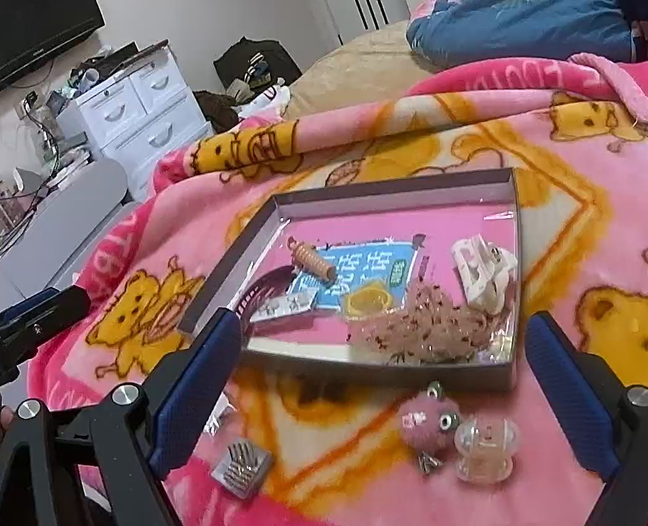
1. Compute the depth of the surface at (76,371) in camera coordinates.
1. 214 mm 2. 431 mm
2
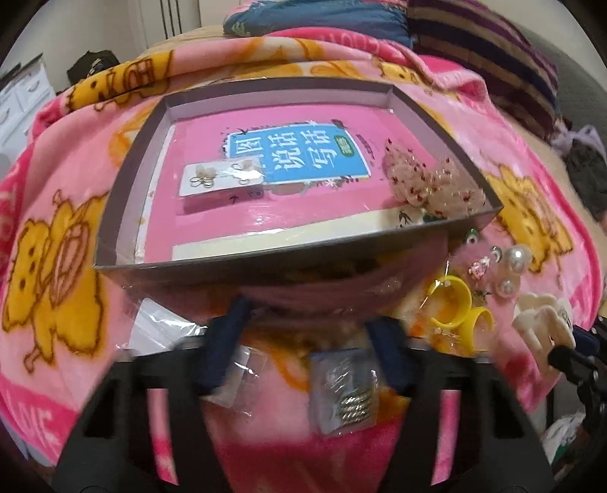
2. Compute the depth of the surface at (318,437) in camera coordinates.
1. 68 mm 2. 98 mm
2
